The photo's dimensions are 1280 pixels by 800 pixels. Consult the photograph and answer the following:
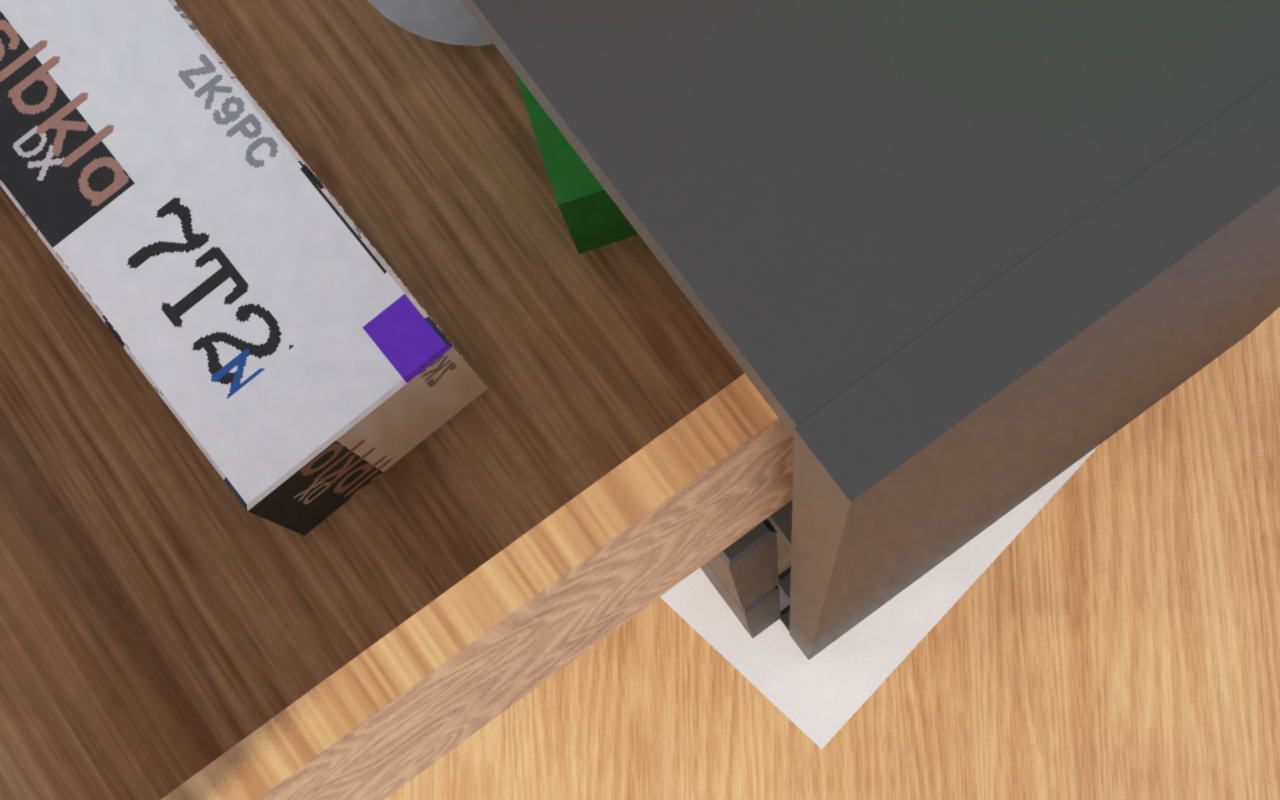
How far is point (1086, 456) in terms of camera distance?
615mm

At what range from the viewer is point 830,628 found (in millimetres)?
492

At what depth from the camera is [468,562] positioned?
34.2 centimetres

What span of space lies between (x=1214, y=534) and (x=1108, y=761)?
0.09 m

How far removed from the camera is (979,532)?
0.60 metres

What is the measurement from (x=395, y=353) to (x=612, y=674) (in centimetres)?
32.2

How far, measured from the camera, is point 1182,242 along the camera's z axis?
8.30 inches

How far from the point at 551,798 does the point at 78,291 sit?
0.31m

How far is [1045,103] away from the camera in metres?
0.22

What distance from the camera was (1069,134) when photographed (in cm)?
21.5

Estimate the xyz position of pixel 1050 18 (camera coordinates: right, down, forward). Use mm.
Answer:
(51, -48, 218)

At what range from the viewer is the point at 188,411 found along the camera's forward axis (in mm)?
312

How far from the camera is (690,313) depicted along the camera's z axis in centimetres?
34.8

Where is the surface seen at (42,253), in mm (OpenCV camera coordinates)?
(-123, -30, 362)

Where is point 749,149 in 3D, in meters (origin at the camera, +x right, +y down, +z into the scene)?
(0.014, -0.031, 0.218)

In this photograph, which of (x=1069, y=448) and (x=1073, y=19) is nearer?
(x=1073, y=19)

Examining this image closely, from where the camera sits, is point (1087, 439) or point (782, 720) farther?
point (782, 720)

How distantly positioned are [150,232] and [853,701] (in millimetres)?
355

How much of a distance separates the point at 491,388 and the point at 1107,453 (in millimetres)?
330

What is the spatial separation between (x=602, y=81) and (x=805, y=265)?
0.04 m

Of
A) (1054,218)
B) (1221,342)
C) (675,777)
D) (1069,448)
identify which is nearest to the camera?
(1054,218)

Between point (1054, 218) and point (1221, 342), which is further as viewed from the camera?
point (1221, 342)

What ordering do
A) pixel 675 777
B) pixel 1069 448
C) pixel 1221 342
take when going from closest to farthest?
pixel 1069 448 → pixel 1221 342 → pixel 675 777
